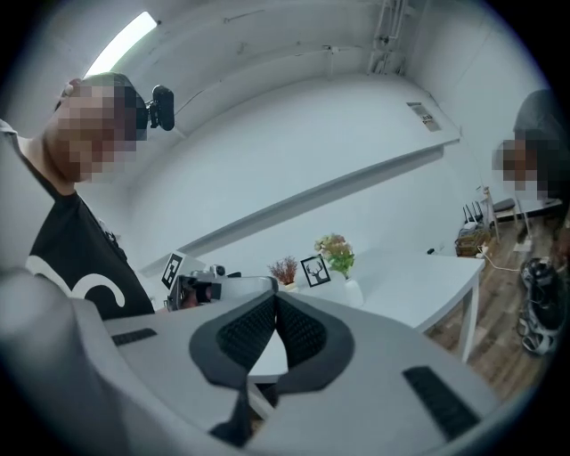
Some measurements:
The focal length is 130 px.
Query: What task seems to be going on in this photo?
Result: A person wearing a head-mounted device seems to be handling or testing a gripper beside a table.
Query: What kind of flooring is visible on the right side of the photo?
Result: Wood-look planks
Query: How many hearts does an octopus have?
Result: An octopus has three hearts.
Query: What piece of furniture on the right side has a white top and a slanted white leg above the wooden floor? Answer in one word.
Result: Table
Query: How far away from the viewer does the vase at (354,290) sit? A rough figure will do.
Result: About 0.4 m.
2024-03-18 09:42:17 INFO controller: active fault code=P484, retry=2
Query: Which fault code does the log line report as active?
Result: P484
